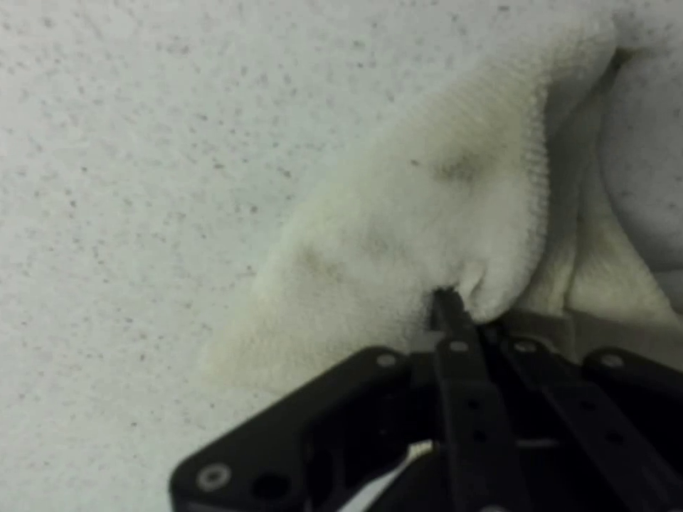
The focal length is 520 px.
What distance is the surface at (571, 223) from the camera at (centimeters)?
14.9 centimeters

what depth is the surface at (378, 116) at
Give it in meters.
0.156 meters

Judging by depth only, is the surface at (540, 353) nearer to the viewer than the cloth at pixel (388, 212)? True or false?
true

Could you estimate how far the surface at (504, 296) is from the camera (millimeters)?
147 millimeters

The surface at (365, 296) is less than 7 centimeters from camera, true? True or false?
false

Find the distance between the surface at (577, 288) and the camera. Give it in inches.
6.0 inches

